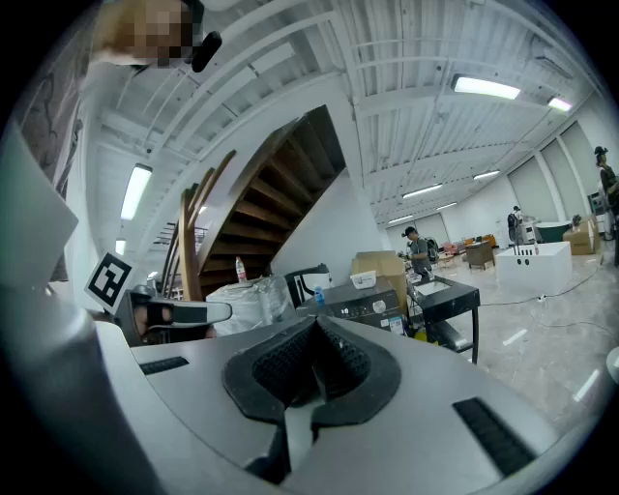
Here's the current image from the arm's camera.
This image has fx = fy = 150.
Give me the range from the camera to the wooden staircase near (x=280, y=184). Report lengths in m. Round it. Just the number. 1.60
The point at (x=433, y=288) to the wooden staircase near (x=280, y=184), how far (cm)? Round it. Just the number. 205
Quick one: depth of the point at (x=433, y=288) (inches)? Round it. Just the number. 49
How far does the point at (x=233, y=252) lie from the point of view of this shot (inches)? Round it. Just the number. 65
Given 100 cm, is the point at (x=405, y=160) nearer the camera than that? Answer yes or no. no
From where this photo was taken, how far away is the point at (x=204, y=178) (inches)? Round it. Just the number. 51
